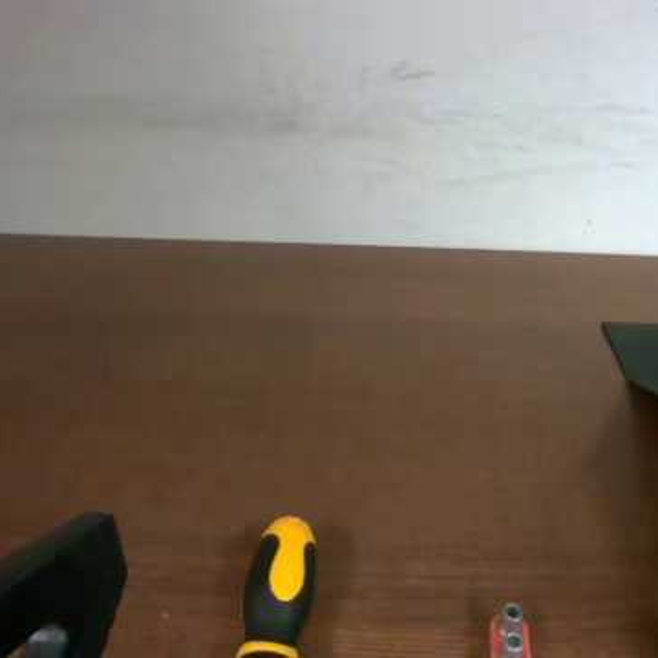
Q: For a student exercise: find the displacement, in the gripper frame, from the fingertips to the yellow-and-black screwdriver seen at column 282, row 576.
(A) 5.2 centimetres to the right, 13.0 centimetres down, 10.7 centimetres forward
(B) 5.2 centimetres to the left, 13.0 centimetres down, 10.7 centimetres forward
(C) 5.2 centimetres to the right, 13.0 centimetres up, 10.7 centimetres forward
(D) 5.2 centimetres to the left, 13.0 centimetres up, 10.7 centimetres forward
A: (B) 5.2 centimetres to the left, 13.0 centimetres down, 10.7 centimetres forward
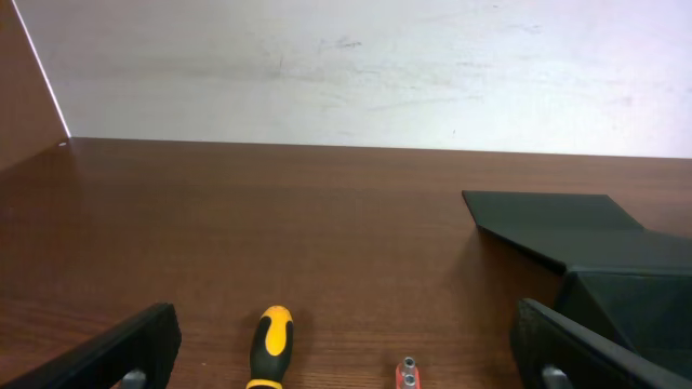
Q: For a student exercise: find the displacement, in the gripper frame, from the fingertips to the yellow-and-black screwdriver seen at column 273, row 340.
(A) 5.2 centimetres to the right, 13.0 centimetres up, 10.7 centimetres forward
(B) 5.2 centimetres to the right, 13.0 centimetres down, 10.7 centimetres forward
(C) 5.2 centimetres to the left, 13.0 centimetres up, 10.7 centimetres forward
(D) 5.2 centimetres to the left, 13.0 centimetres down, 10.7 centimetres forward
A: (D) 5.2 centimetres to the left, 13.0 centimetres down, 10.7 centimetres forward
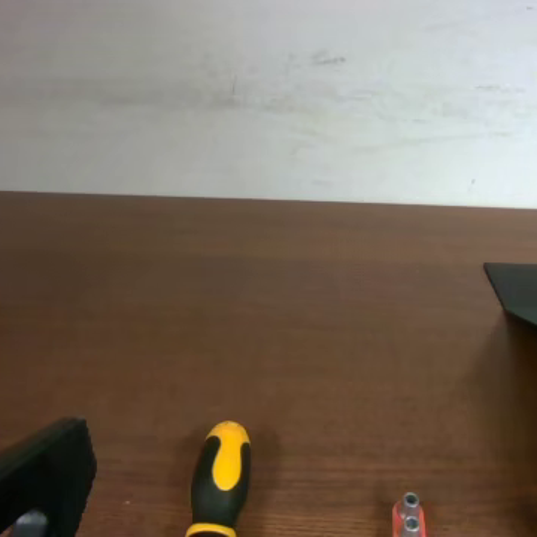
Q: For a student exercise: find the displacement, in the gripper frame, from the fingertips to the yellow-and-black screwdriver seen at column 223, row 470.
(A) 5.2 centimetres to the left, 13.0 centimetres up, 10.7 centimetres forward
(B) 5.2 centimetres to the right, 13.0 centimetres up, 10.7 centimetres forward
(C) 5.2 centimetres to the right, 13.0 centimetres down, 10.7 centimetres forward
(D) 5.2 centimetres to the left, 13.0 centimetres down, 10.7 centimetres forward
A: (D) 5.2 centimetres to the left, 13.0 centimetres down, 10.7 centimetres forward
